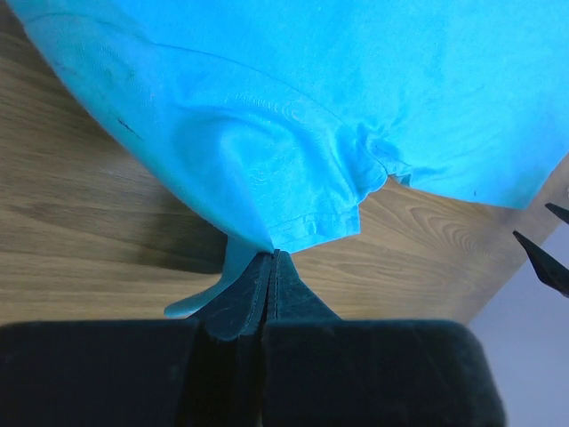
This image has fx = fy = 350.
point 87,148 distance to camera (inches): 5.7
viewer distance to point 373,143 (inches): 9.1
shallower of point 334,208 and point 268,172: point 268,172
which farther point 346,91 or point 516,389: point 516,389
point 290,38 camera depth (inches): 6.2
Euclidean distance point 87,148 to point 268,172 (inches): 3.6
